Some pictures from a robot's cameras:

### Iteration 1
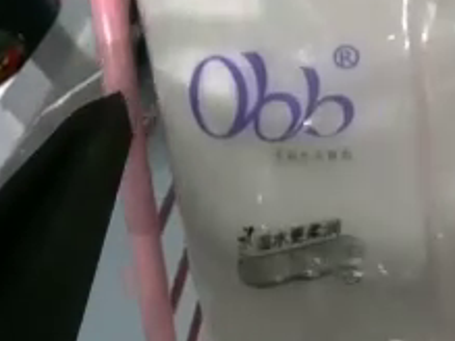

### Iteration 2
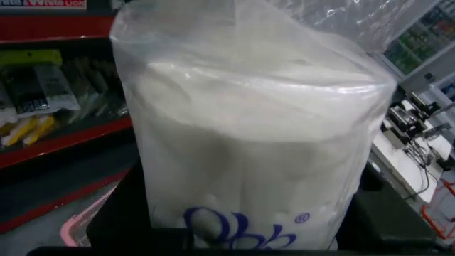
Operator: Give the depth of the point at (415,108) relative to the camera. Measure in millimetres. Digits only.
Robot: 1340
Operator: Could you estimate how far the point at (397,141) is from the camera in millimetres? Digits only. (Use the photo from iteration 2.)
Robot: 1136
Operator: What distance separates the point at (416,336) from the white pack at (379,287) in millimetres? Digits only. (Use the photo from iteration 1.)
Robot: 11

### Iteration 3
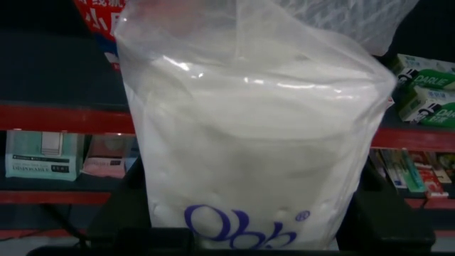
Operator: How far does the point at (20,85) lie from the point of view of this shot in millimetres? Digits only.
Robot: 327
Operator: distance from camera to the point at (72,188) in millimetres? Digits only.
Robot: 664
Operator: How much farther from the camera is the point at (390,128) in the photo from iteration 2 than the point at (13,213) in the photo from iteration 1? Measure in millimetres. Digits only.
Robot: 1051
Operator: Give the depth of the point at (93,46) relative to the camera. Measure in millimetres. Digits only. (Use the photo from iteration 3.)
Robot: 382
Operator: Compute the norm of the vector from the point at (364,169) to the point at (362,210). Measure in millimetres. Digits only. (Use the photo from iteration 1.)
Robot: 8
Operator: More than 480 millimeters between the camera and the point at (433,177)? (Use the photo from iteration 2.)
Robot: yes
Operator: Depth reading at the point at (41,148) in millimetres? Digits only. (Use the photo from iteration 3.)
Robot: 646
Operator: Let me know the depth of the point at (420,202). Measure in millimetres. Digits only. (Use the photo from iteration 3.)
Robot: 797
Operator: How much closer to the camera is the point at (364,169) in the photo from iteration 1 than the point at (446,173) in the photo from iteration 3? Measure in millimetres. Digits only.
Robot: 734
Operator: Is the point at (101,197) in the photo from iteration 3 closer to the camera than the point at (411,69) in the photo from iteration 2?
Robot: yes
